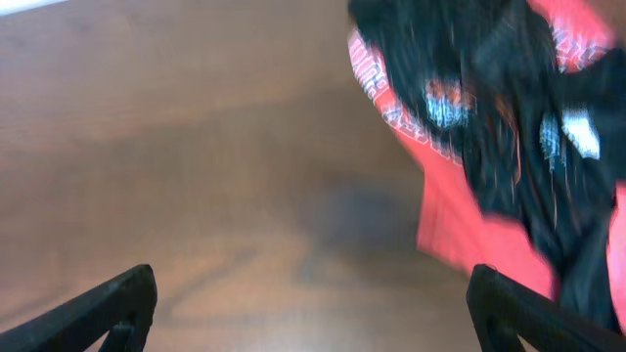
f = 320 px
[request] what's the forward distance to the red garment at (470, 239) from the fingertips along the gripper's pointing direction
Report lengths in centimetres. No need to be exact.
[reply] 16 cm
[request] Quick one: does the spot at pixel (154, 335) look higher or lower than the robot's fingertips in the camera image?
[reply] lower
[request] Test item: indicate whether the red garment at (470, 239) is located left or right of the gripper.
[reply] right
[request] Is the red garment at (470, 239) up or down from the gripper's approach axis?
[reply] down
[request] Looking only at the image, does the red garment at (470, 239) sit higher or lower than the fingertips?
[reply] higher
